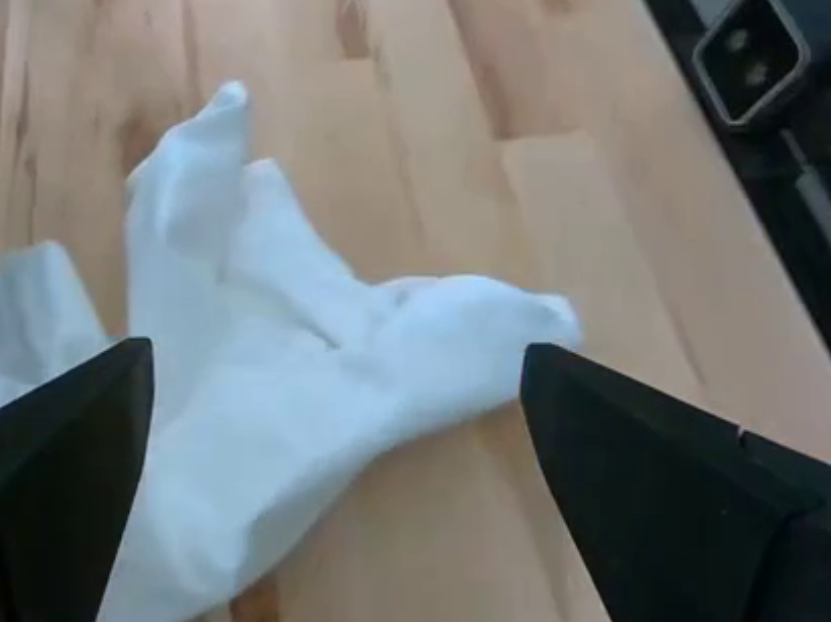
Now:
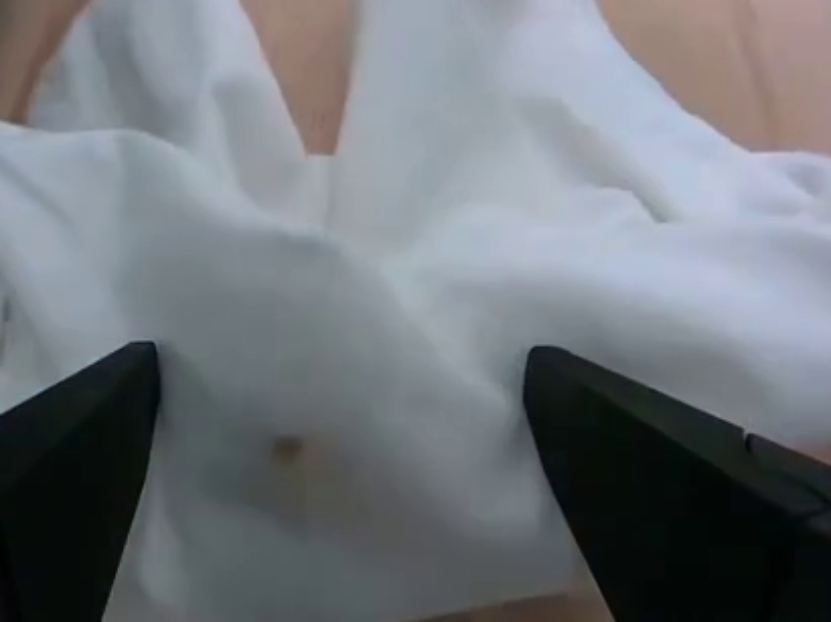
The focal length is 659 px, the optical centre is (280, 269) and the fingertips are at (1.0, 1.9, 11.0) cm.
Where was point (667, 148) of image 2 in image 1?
[328, 298]
